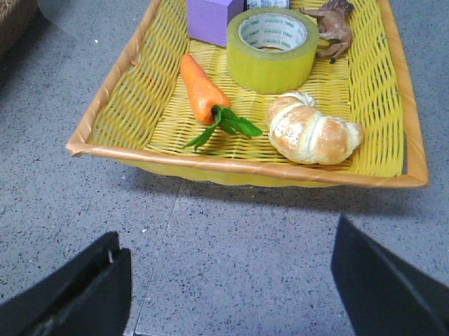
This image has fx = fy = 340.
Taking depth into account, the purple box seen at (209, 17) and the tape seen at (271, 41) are nine centimetres apart.
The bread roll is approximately five centimetres in width.
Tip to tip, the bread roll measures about nine centimetres.
